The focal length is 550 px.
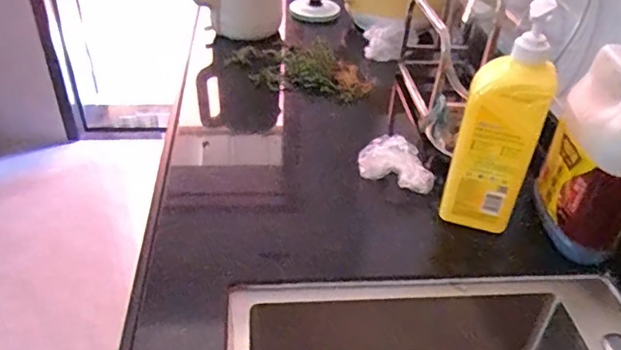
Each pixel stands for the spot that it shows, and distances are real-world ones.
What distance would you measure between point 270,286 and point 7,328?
4.519 ft

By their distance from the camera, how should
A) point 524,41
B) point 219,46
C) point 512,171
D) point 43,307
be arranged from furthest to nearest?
point 43,307
point 219,46
point 512,171
point 524,41

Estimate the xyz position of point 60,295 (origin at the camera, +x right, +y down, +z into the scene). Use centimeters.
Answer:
(-78.6, 38.1, 171.7)

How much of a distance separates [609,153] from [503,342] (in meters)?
0.259

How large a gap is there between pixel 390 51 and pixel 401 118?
0.479 feet

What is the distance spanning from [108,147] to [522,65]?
6.138 feet

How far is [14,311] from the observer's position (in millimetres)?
1690

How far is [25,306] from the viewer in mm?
1702

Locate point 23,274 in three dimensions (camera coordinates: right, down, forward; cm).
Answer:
(-93.5, 32.4, 177.7)

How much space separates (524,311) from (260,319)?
0.309 m

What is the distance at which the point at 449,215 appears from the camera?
0.697 meters

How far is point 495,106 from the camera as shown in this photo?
59.4cm

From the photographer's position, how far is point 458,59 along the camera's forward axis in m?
1.041

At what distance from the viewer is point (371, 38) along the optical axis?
1071mm

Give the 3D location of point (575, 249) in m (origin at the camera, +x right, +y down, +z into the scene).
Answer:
(0.316, 0.089, 0.650)

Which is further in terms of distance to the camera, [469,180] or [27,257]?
[27,257]

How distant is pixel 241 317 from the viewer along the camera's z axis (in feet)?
1.908

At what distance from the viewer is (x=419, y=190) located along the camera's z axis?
74.0cm

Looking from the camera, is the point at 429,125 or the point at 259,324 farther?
the point at 429,125

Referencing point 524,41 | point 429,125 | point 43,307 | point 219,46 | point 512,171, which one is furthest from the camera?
point 43,307

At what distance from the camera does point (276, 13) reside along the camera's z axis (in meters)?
1.137

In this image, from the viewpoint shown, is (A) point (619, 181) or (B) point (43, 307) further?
(B) point (43, 307)
